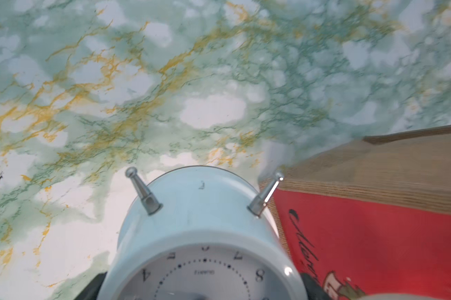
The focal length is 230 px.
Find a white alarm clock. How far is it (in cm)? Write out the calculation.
Position in the image: (197, 218)
Edge pixels: (109, 270), (296, 270)
Size in the image = 296 - 109 = 187 px
Physical size ≈ 6.5 cm
Depth = focal length × physical size / size in the image = 230 × 6.5 / 187 = 8.0 cm
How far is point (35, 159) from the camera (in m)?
0.231
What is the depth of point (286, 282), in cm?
8.2
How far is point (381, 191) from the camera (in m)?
0.147
